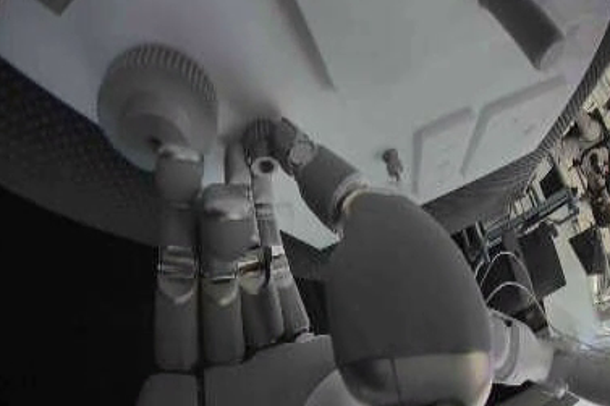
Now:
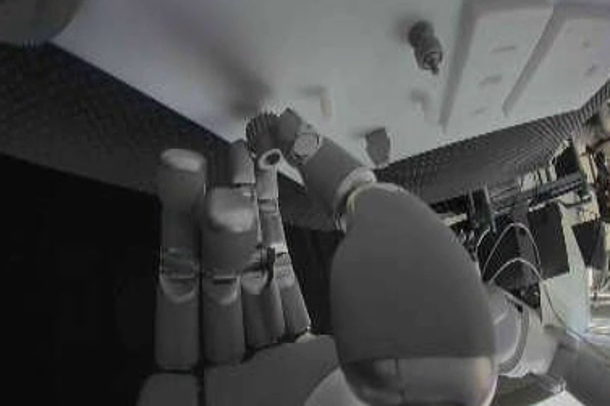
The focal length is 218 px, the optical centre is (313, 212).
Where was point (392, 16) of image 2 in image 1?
[371, 149]
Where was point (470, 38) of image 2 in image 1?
[421, 150]
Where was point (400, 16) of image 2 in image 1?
[376, 148]
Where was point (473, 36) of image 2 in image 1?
[423, 149]
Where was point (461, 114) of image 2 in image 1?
[427, 186]
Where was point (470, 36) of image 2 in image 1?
[421, 149]
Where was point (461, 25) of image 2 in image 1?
[416, 142]
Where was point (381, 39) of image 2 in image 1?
[365, 160]
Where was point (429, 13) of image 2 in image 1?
[394, 143]
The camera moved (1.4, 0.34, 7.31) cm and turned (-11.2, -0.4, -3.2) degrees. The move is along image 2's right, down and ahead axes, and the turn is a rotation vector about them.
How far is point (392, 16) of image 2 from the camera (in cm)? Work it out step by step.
Match in image 1: (371, 149)
Lens distortion: too large to triangulate
Depth ≈ 8.0 cm
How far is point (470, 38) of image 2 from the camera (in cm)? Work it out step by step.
Match in image 1: (421, 150)
Lens distortion: too large to triangulate
Depth ≈ 8.0 cm
